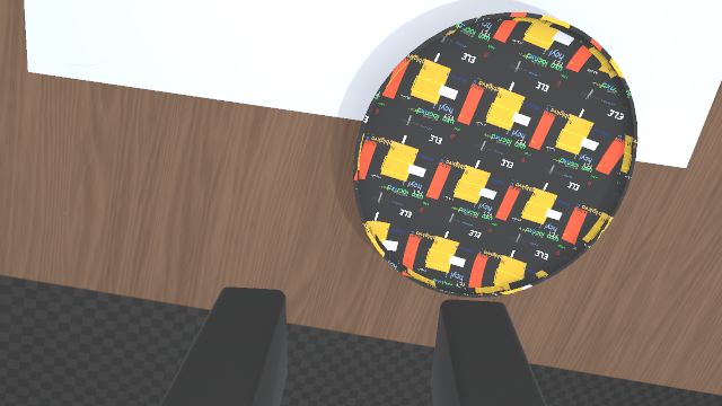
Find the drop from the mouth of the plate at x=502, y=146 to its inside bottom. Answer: about 1.4 cm
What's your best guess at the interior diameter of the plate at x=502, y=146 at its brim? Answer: about 18.1 cm
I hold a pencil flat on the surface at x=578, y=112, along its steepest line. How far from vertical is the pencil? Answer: about 90 deg
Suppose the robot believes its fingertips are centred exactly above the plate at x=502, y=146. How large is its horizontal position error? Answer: about 11.8 cm
